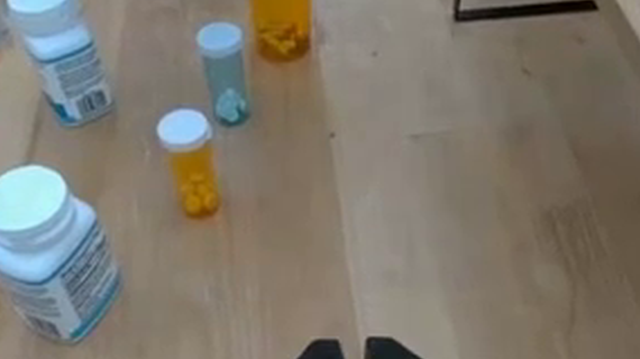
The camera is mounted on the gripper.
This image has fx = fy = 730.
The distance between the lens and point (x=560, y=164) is 436 mm.
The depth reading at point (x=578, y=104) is 470 mm.
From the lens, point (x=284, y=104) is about 480 mm away.
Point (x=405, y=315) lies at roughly 366 mm from the camera.
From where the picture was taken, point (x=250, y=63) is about 510 mm away.
